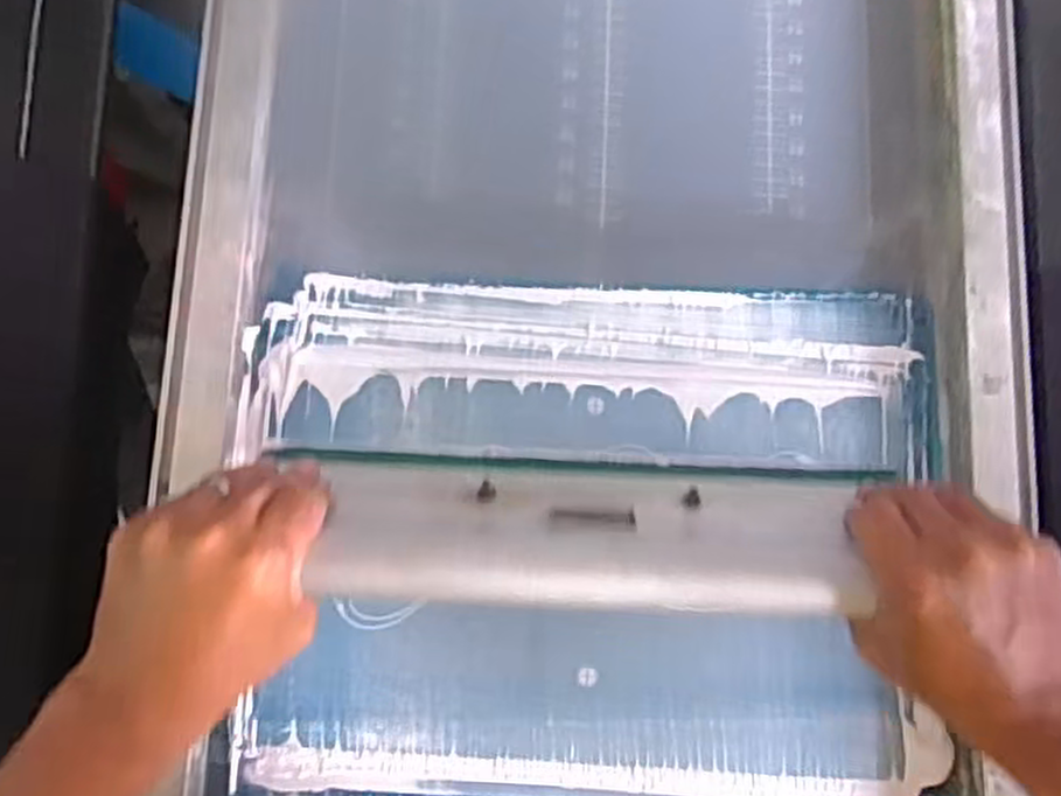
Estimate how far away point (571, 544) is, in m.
0.432
